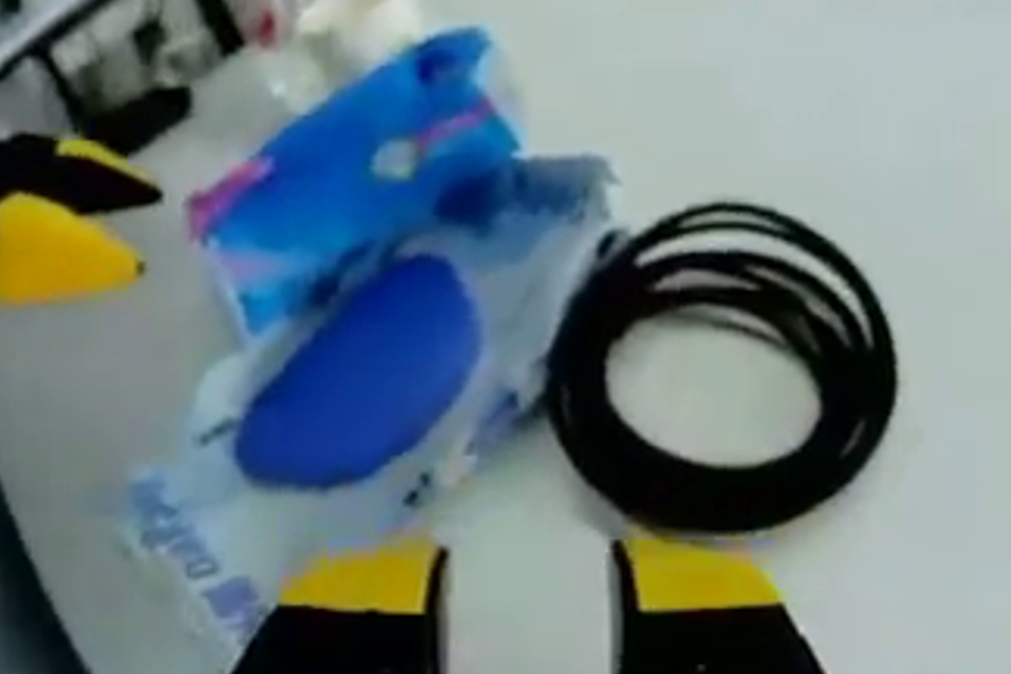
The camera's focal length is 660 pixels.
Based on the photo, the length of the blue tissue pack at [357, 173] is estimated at 133 millimeters.
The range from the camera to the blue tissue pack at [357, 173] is 243 millimeters.
